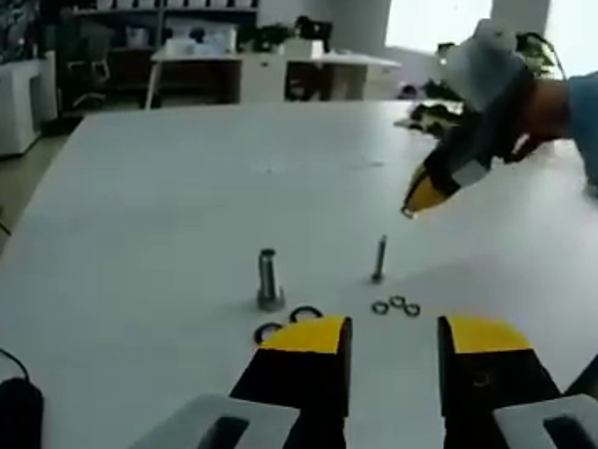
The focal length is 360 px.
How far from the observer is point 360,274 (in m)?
0.431

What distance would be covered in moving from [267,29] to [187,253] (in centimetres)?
337.3

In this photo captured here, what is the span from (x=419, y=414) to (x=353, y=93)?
3467 mm

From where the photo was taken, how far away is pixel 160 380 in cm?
28.9

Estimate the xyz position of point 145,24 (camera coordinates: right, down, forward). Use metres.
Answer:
(-2.503, -2.756, 4.415)

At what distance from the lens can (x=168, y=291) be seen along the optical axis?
1.283 ft

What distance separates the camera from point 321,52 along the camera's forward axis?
127.17 inches

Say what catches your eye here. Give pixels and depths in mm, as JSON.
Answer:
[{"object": "thin threaded stud", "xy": [380, 258], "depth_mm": 408}]

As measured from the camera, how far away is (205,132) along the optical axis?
88.0 centimetres

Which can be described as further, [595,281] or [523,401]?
[595,281]

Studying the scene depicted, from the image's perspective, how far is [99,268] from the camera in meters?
0.409

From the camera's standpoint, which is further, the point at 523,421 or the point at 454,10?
the point at 454,10

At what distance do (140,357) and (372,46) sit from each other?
16.290 ft

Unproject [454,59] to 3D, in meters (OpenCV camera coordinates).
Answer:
(0.128, -0.139, 0.258)

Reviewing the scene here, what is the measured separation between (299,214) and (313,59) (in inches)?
114.56

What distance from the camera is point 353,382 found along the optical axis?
0.299 metres

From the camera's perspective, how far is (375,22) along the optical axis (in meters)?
4.256

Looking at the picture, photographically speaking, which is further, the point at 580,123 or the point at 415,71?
the point at 415,71
